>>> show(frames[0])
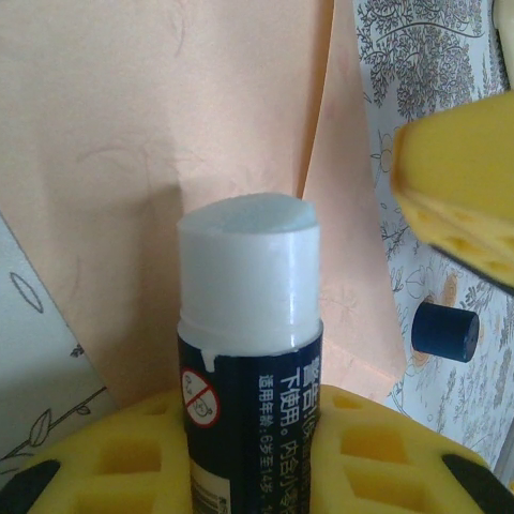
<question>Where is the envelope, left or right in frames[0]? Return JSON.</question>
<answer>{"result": "left"}</answer>
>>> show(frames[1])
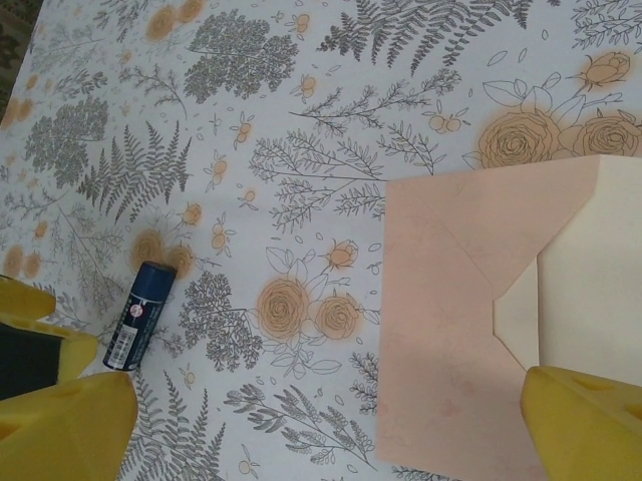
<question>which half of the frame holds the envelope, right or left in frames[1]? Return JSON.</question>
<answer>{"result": "right"}</answer>
